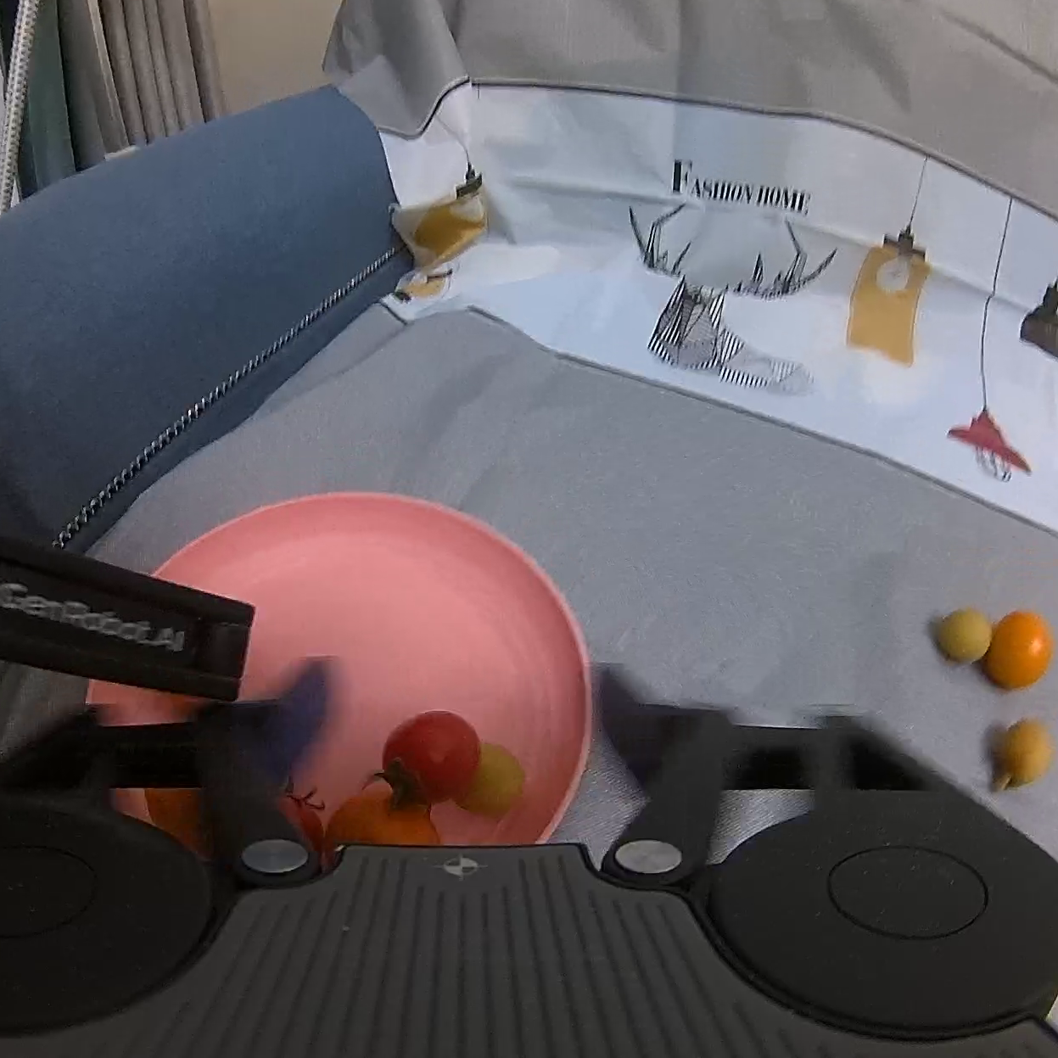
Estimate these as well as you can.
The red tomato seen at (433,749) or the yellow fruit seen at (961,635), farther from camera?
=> The yellow fruit
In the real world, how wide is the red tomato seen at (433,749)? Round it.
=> 3 cm
